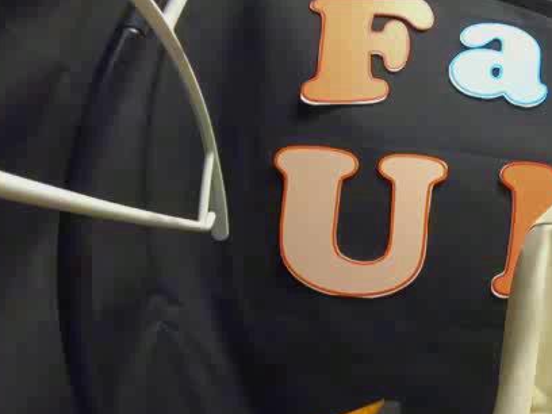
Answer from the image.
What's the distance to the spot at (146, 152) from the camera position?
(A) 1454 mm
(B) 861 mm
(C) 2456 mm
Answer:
(B) 861 mm
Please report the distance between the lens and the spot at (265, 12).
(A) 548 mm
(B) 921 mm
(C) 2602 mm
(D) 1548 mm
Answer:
(B) 921 mm
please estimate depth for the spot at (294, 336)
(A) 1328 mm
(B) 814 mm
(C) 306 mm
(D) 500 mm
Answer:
(B) 814 mm
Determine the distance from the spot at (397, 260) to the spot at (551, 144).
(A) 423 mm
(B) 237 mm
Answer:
(A) 423 mm
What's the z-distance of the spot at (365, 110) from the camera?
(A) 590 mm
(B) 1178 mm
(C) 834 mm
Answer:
(C) 834 mm
